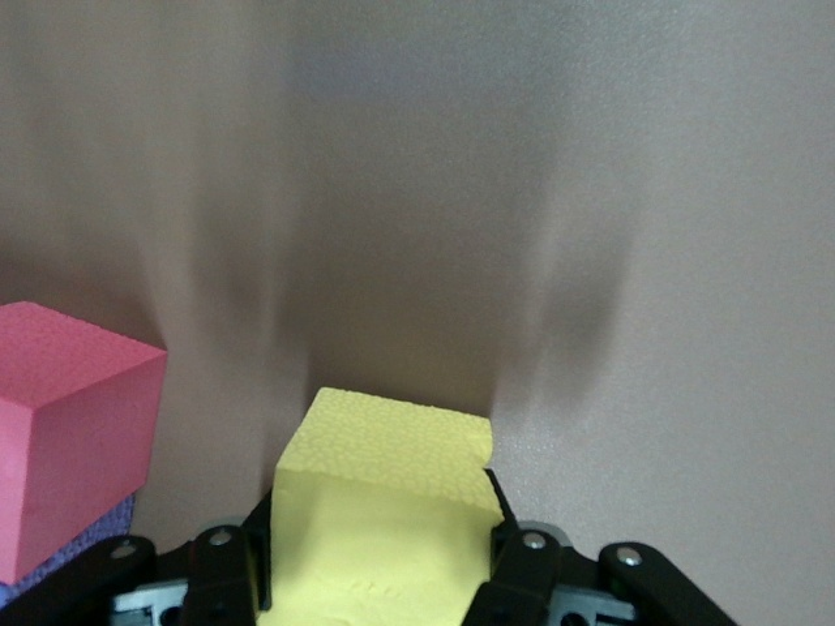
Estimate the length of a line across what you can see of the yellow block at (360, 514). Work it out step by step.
Real size ≈ 5.3 cm
Endpoints: (273, 504), (489, 529)
Size in pixels = √((489 - 273)² + (529 - 504)²) = 217 px
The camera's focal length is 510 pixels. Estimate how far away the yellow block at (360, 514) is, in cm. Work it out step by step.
Depth = focal length · real size / size in pixels = 510 · 5.3 / 217 = 12.5 cm
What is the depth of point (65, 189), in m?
0.18
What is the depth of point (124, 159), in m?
0.18
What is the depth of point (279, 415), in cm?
18.8
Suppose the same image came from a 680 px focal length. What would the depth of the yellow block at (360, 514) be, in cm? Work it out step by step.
Depth = focal length · real size / size in pixels = 680 · 5.3 / 217 = 16.6 cm
